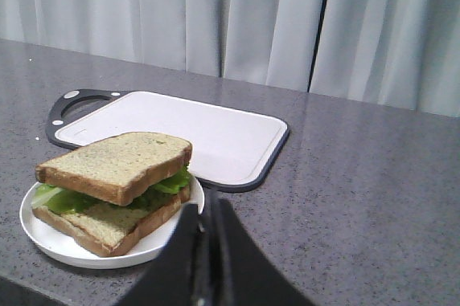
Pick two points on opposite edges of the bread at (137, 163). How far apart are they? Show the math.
Real size ≈ 13.7 cm
Edge pixels: (65, 188), (191, 146)
Size in the image = sqrt((191 - 65)^2 + (188 - 146)^2) = 133 px
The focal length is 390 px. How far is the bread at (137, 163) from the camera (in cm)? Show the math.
Distance = focal length * real size / size in the image = 390 * 13.7 / 133 = 40.2 cm
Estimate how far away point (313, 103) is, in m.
0.764
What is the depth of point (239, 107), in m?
0.726
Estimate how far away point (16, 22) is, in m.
1.065
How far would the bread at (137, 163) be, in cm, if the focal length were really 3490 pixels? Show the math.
Distance = focal length * real size / size in the image = 3490 * 13.7 / 133 = 359.5 cm
